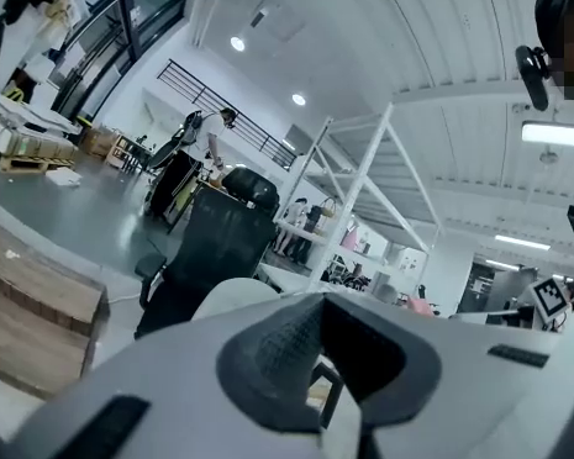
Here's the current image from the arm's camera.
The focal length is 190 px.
Input: which one is more distant pixel (494, 194) or pixel (431, 70)
Answer in JSON.
Output: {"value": "pixel (494, 194)"}
Input: Please estimate how far pixel (373, 212) lies from pixel (154, 237). I need it in feet. Answer in JSON.
Output: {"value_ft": 7.4}
Input: What's the camera's distance to pixel (470, 125)? I need it in feet. Answer in JSON.
Output: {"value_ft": 4.1}
Input: Tell which is farther away: pixel (449, 175) or pixel (154, 237). Answer in JSON.
Output: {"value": "pixel (449, 175)"}
Input: Could you tell me how far apart pixel (494, 194) and pixel (431, 70) really are? I need it in feet. Answer in JSON.
Output: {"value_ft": 7.4}
Input: Depth of pixel (373, 212) from the viewer? I need it in feet. Answer in JSON.
Output: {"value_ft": 5.0}
